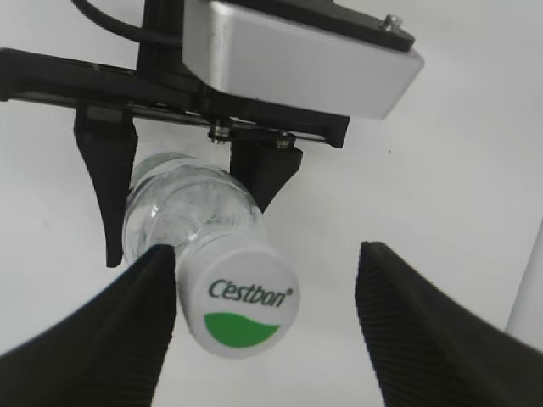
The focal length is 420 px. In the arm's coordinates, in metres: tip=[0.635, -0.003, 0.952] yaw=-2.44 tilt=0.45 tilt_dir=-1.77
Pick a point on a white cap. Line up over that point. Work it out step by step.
White cap: at (238, 288)
Going straight down, the gripper lands at: (253, 260)
Error right in the image ≈ -0.005 m
Error up in the image ≈ -0.009 m
Image right, in the arm's axes = (cos(yaw), sin(yaw)) = (cos(-2.44), sin(-2.44)) = (-0.764, -0.645)
Image up, in the arm's axes = (-sin(yaw), cos(yaw)) = (0.645, -0.764)
Move = error right × image right + error up × image up = -0.005 × (-0.764, -0.645) + (-0.009) × (0.645, -0.764) = (-0.002, 0.010) m
Target = tip + move = (0.635, -0.003) + (-0.002, 0.010) = (0.633, 0.007) m
Distance to move = √((-0.002)² + 0.010²) = 0.010 m
Lined up before moving (within 0.02 m)? 0.010 < 0.02, so yes
